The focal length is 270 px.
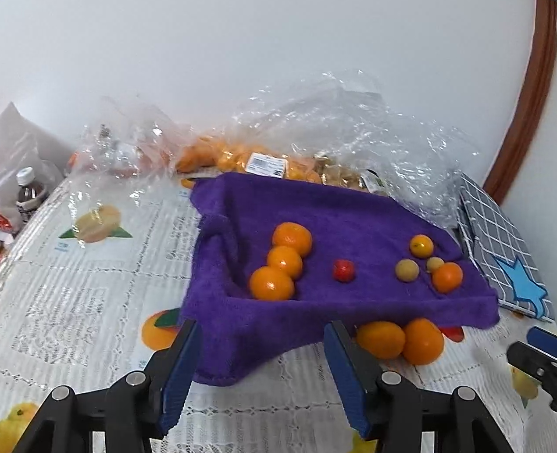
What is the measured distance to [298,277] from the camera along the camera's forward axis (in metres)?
0.255

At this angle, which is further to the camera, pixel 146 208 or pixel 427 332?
pixel 146 208

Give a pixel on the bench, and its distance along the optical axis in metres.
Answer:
(70, 303), 0.170 metres

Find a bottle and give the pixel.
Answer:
(29, 192)

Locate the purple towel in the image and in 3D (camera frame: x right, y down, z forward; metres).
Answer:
(312, 216), at (0.045, -0.014, 0.358)

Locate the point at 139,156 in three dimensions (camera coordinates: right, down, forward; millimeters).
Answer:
(-176, -95, 308)

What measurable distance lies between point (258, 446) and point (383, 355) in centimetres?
12.0

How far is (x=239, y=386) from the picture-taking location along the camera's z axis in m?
0.157

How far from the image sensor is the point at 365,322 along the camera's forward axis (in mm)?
201

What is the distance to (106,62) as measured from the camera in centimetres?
34.8

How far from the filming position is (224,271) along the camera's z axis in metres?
0.198

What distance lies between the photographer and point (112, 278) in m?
0.205

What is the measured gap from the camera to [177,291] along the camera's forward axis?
0.212 m

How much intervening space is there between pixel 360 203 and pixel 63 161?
594mm

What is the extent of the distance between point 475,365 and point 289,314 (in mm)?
223

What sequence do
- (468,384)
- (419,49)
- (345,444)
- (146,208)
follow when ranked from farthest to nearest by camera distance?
(419,49), (146,208), (468,384), (345,444)

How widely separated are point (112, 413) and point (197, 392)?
113mm

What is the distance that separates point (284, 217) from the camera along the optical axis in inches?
13.28

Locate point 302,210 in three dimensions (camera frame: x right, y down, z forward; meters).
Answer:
(0.032, -0.021, 0.359)

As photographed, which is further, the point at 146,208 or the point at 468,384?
the point at 146,208

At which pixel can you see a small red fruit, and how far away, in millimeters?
(343, 270), 254 millimeters
